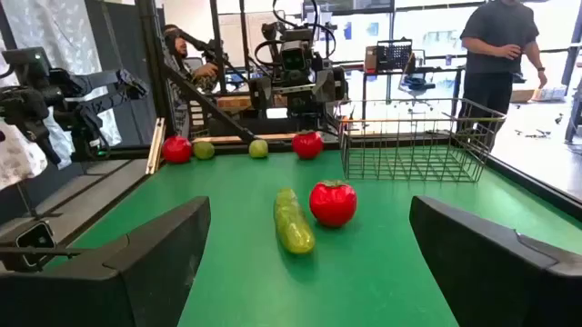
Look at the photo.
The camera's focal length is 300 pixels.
Q: How far does the spot at (372,85) sit from the spot at (351,262) (meters)? Leave out the unit.
A: 4.12
Q: Distance of the spot at (458,189) relative to the spot at (131,113) (meters)? Leave out the unit.
A: 3.89
Q: Is the spot at (351,262) nearer to the camera than the spot at (458,189), or the other way round?
A: spot at (351,262)
Q: I'd like to know which is nearer the camera: the spot at (131,113) or the spot at (317,277).
A: spot at (317,277)
Q: Depth reading at the spot at (579,151) (meters)? Leave out the unit.
A: 2.92
Q: Does the spot at (447,82) fall at a range of less than 2m from the camera?
A: no
Q: I'd like the distance from the camera to the spot at (372,85). (in meters) Leave out the unit.
A: 4.15
Q: So how far is the spot at (579,151) from the spot at (447,82) (meters)? Leave out the unit.
A: 1.66
